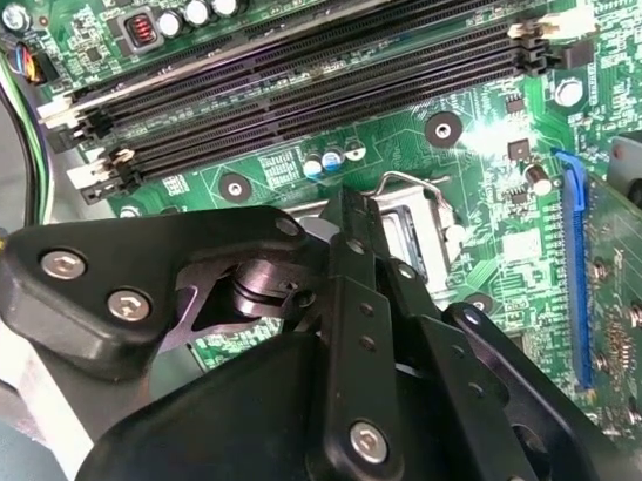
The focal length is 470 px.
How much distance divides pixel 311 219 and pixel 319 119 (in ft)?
0.118

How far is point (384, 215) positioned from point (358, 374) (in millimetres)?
98

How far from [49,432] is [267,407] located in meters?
0.033

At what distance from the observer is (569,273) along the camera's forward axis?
0.568ft

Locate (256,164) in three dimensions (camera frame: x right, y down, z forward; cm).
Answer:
(-2.3, -2.7, 16.5)

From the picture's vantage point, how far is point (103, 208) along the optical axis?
0.190 metres

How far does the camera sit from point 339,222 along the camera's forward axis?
137 millimetres

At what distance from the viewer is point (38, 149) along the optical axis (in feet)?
0.529

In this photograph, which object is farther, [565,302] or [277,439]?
[565,302]

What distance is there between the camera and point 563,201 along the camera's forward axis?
0.159 metres

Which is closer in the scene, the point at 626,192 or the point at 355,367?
the point at 355,367

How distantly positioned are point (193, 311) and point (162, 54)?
0.089 meters

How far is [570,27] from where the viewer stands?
119mm

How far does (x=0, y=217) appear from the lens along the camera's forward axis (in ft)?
0.639

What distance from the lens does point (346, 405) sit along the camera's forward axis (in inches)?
2.66

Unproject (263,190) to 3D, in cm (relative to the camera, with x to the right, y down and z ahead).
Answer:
(-2.1, -1.8, 17.0)

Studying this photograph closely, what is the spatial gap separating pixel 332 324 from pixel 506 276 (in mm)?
118

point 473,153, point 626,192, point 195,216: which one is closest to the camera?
point 195,216

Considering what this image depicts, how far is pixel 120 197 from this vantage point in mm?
174

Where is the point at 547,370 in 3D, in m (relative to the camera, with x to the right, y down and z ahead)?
(0.100, 0.057, 0.204)

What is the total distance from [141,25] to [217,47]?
0.080 ft

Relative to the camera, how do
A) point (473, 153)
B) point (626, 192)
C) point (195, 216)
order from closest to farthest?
point (195, 216)
point (626, 192)
point (473, 153)

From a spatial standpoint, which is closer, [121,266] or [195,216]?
[121,266]
